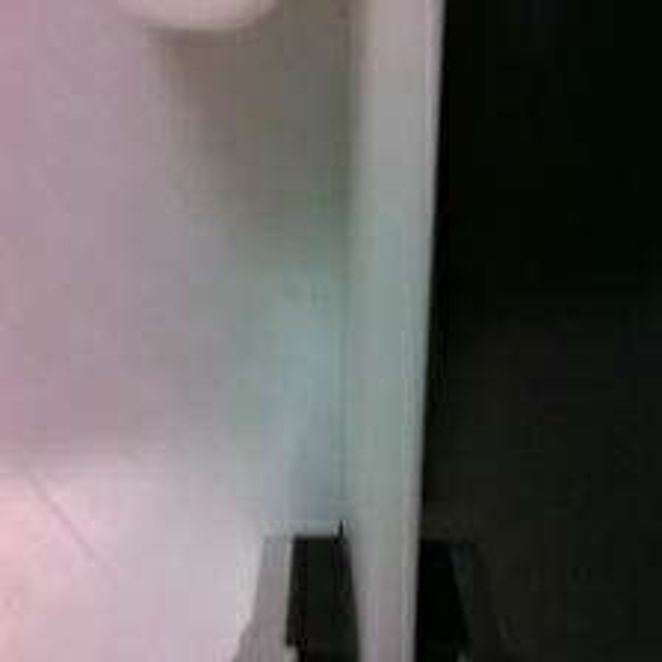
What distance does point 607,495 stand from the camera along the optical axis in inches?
3.95

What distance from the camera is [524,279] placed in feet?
0.294

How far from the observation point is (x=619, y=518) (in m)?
0.102

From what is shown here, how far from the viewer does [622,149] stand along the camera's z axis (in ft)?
0.284

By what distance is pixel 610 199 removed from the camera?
0.088 meters

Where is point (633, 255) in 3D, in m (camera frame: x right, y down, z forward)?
(0.058, -0.008, 0.091)

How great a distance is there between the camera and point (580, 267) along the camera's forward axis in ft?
0.296

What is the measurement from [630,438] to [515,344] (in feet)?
0.097

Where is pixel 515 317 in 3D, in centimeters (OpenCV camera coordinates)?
(3.5, -0.1, 9.1)

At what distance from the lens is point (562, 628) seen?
0.105m

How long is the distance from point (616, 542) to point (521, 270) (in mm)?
44

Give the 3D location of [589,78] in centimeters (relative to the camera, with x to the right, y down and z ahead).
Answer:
(4.5, -2.5, 8.4)

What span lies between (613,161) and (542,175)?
1.3 centimetres

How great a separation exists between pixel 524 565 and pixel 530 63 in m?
0.059

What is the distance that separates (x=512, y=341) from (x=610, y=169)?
0.025 m

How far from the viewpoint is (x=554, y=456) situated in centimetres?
9.7

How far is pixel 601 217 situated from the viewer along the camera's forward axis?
0.291 ft
